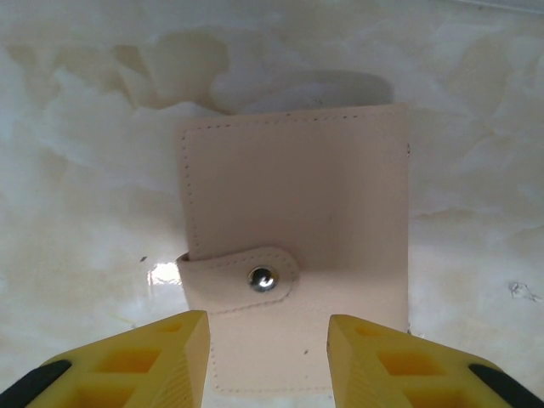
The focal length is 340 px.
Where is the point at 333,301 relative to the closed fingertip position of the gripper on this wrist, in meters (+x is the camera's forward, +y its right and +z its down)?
(0.022, 0.023, -0.001)

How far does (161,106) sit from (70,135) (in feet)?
0.117

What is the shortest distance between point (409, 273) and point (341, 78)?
0.080m

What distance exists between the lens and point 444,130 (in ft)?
0.392

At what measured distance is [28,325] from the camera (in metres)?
0.141

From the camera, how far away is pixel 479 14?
0.110 m

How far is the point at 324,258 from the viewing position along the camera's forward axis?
11.2 cm

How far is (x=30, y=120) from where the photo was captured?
11.9 cm

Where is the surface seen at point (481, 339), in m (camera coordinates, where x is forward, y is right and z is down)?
(0.142, 0.092, 0.057)

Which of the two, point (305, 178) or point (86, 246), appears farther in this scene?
point (86, 246)

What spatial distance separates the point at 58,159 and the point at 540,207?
0.600ft

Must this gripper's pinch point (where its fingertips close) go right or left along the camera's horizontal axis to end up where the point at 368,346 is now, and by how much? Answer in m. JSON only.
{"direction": "right", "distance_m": 0.021}

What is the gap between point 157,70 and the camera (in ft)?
0.376

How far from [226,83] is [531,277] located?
142 millimetres

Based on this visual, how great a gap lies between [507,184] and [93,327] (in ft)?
0.575

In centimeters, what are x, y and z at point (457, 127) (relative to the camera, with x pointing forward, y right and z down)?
(11.9, 6.9, -2.8)

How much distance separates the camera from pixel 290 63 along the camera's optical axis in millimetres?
114

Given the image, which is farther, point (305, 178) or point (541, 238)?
point (541, 238)

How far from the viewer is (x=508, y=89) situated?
0.379ft

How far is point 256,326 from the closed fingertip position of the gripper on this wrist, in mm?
26

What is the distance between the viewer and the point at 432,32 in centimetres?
11.1

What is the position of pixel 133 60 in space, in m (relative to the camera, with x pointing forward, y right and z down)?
(0.114, -0.046, -0.050)

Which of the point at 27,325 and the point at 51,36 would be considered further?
the point at 27,325

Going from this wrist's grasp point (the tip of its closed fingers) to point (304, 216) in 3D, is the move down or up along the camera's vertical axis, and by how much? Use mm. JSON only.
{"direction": "up", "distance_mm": 31}

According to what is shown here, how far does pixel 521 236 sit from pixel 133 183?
15.1 cm
